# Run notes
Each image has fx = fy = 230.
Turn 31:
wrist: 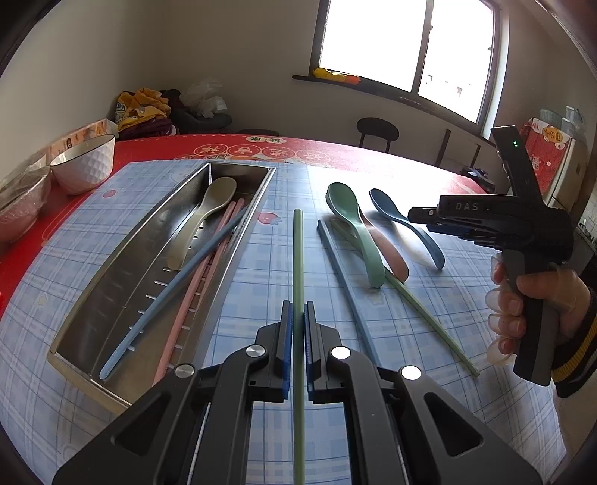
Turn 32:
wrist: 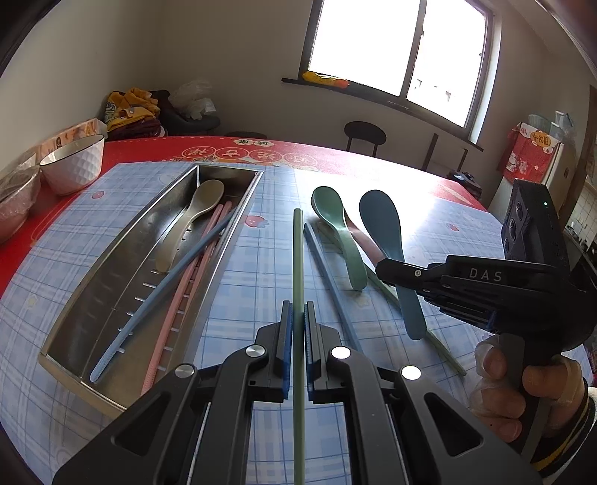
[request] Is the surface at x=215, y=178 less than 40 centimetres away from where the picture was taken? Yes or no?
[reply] Yes.
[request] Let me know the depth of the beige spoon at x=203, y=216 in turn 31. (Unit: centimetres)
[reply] 21.7 centimetres.
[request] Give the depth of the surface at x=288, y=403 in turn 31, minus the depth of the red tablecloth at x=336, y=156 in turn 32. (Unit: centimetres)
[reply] -40.9 centimetres.
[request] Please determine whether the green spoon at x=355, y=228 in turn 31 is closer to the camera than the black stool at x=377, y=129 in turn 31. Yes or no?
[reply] Yes.
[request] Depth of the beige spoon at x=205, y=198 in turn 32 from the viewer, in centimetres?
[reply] 25.5 centimetres.
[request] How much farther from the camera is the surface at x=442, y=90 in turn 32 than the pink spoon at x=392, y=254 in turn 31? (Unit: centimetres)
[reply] 90.4 centimetres.
